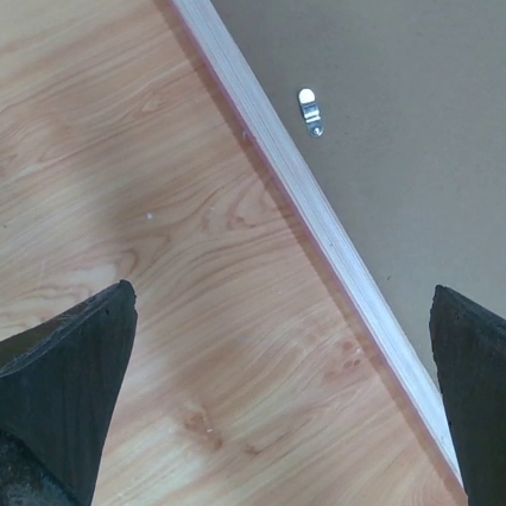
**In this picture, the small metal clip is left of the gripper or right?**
I'm going with right.

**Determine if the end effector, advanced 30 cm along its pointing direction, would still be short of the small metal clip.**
no

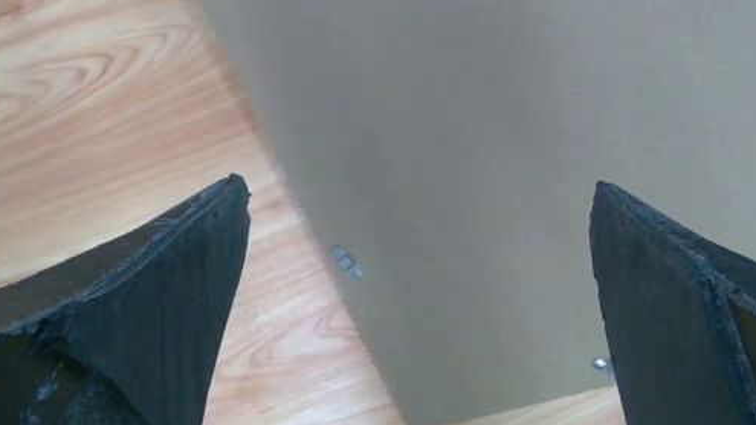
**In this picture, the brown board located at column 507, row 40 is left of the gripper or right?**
I'm going with right.

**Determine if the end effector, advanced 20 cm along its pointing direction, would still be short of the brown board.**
no

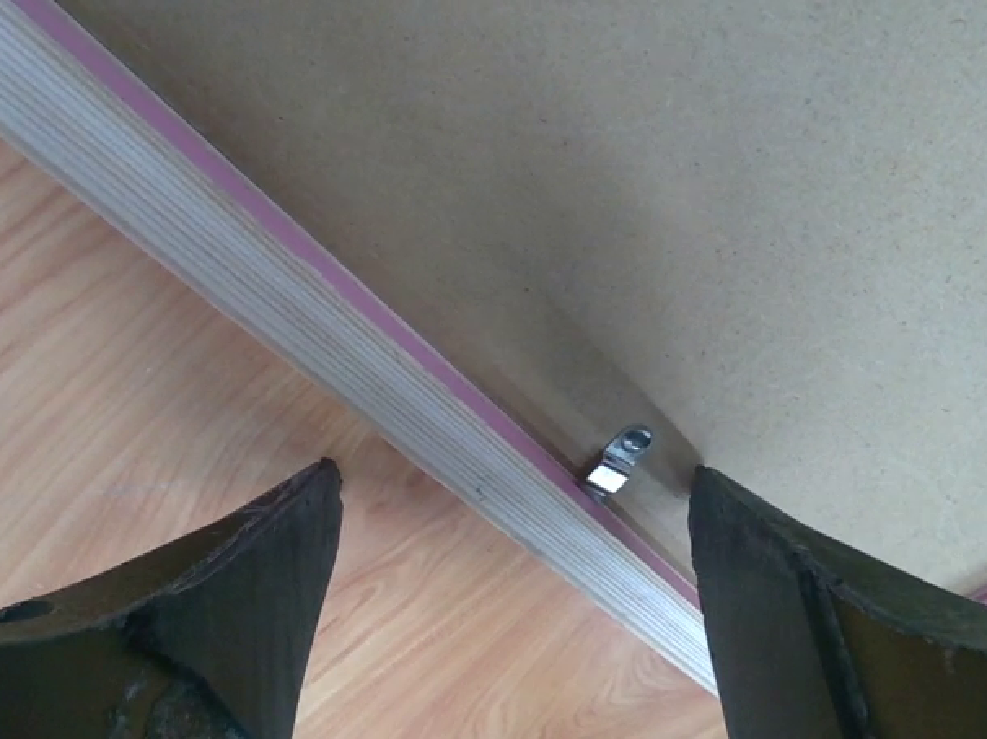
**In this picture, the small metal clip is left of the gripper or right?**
I'm going with right.

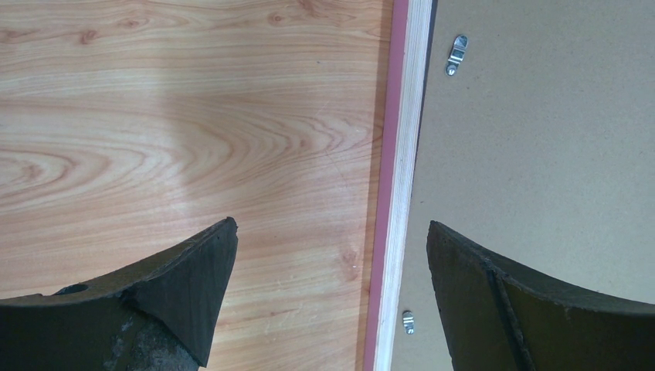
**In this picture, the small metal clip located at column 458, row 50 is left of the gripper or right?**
I'm going with right.

